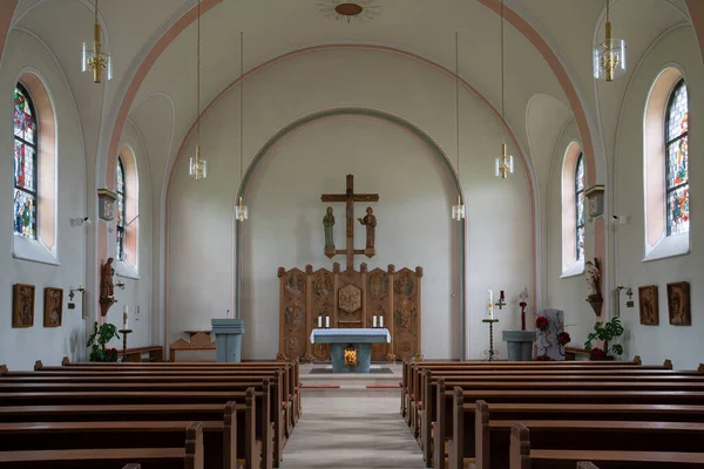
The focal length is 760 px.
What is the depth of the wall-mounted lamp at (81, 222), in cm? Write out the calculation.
Edge pixels: (69, 222), (90, 220)
Actual size ~ 35.6 cm
Size in the image = sqrt((90 - 69)**2 + (222 - 220)**2) = 21 px
Depth = focal length * actual size / size in the image = 760 * 35.6 / 21 = 1288.4 cm
